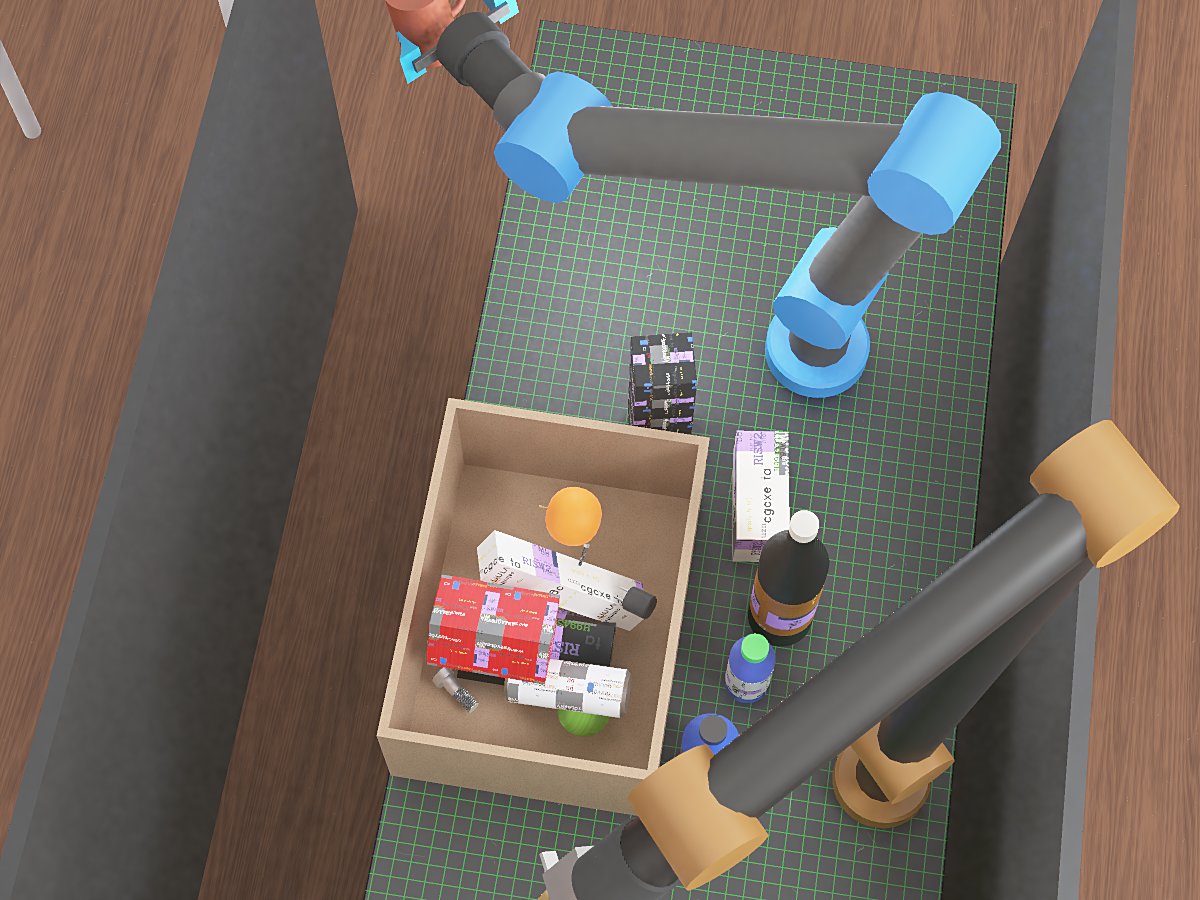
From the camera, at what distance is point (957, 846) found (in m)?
2.725

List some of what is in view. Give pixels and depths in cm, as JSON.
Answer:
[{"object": "box", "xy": [492, 629], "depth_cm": 219.7}, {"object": "plug", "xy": [638, 602], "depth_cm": 230.1}]

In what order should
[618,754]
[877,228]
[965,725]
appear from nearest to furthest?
[877,228] → [618,754] → [965,725]

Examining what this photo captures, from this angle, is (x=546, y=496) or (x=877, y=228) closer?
(x=877, y=228)

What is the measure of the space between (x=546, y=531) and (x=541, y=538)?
11 mm

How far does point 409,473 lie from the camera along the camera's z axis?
315.8cm

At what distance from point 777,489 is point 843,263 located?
0.295 metres

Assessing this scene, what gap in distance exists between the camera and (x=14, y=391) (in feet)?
10.527

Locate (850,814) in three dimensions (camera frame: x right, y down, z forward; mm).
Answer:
(282, 410, 2321)

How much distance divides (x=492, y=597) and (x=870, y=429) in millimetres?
563

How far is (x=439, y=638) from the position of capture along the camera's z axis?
7.247 ft

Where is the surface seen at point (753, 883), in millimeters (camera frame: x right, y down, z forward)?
(171, 484, 2300)

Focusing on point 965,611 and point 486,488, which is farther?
point 486,488

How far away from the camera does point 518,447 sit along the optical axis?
7.931 ft

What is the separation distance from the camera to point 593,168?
221.4 cm

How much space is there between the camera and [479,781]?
2.303 metres

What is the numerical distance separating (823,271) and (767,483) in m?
0.263

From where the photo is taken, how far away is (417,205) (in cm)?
334.2
